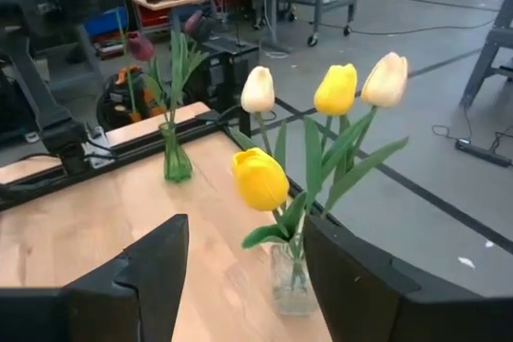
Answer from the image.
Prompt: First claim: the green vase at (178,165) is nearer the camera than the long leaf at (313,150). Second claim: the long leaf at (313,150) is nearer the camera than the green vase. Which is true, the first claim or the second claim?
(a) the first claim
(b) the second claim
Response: b

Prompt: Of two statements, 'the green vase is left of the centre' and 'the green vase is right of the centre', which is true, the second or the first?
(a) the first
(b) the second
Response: a

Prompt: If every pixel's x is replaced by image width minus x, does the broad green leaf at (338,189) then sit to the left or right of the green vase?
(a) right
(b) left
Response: b

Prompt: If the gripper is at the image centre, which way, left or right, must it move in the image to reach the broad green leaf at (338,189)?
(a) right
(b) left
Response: a

